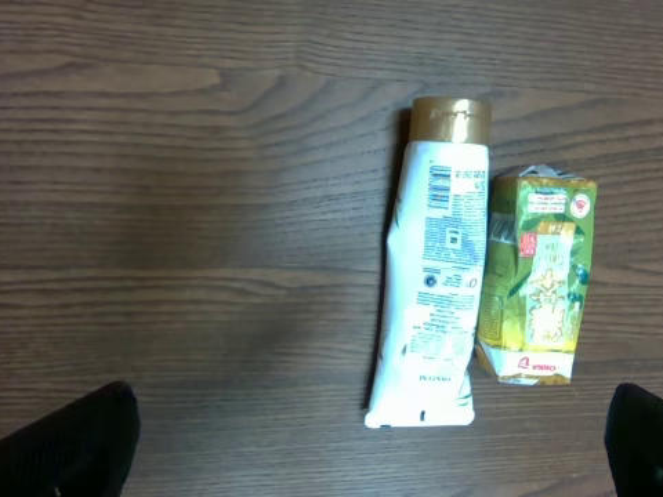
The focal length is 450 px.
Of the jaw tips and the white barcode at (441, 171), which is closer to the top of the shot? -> the white barcode at (441, 171)
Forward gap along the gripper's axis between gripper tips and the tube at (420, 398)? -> 14.5 centimetres
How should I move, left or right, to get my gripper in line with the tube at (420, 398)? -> right
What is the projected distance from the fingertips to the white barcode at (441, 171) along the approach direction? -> 18.1 centimetres
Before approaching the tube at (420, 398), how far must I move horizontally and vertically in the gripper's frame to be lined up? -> right 3.6 centimetres; down 13.9 centimetres
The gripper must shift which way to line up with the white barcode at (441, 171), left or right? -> right
